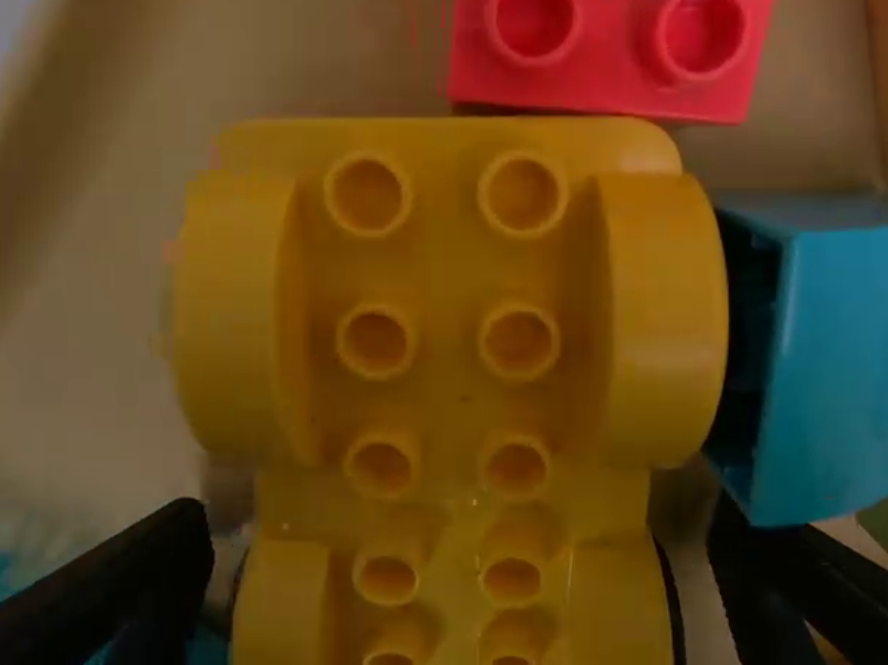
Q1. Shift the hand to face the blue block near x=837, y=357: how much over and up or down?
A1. Right: 40 mm, up: 42 mm.

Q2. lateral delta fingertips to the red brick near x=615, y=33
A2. Right: 16 mm.

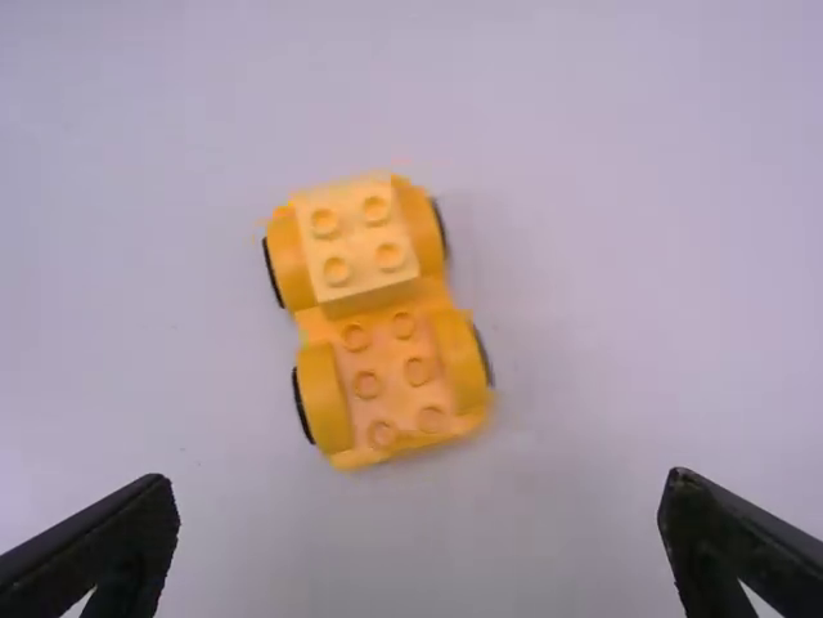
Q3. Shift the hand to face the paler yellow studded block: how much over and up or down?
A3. Left: 18 mm, up: 27 mm.

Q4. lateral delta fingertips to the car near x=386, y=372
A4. Left: 9 mm.

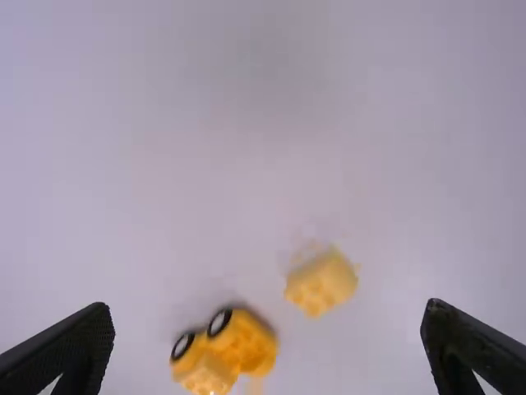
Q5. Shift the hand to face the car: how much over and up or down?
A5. Left: 21 mm, down: 145 mm.

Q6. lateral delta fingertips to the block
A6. Right: 42 mm.

